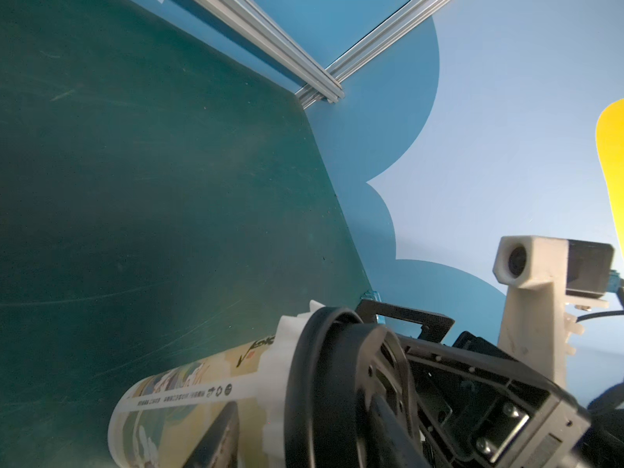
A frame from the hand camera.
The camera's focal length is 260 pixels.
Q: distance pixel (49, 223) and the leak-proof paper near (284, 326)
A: Approx. 6.7 in
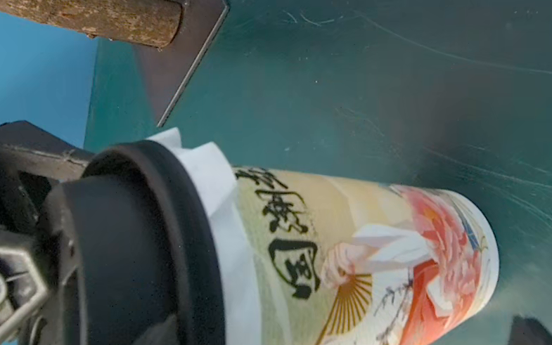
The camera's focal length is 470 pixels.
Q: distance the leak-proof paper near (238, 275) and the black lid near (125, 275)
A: Approx. 1.0 in
